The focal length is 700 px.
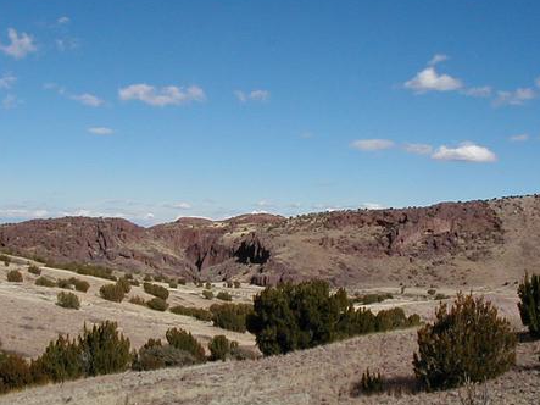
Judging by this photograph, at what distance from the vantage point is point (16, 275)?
1631 inches

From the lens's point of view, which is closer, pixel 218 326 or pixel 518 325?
pixel 518 325

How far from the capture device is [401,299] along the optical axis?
5687 cm

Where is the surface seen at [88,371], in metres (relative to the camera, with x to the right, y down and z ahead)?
(-6.07, 5.66, 23.41)

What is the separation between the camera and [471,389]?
10.2 meters

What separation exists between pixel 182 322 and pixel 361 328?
15.0 m

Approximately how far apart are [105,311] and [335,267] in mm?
44346

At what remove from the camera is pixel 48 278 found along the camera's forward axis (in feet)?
142

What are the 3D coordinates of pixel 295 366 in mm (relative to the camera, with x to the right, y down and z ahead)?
(677, 4328, 18291)

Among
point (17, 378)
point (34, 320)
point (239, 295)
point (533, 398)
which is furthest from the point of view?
point (239, 295)

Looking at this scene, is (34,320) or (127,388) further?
(34,320)

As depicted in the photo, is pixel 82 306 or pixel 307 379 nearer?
pixel 307 379

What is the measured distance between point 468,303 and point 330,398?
11.4 feet

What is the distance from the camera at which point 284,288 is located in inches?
991

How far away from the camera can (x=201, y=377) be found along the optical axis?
18653mm

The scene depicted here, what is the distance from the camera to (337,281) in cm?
7509

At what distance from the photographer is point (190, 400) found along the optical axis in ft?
52.8

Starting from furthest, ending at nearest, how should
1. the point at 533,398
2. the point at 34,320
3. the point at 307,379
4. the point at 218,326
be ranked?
1. the point at 218,326
2. the point at 34,320
3. the point at 307,379
4. the point at 533,398

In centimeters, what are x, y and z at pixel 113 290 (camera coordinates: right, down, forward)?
(-944, 537, 4244)

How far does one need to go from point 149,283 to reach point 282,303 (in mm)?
27658

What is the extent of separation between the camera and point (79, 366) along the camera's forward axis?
23066 mm

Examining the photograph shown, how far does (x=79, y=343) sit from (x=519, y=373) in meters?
15.3

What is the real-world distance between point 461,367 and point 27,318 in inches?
901
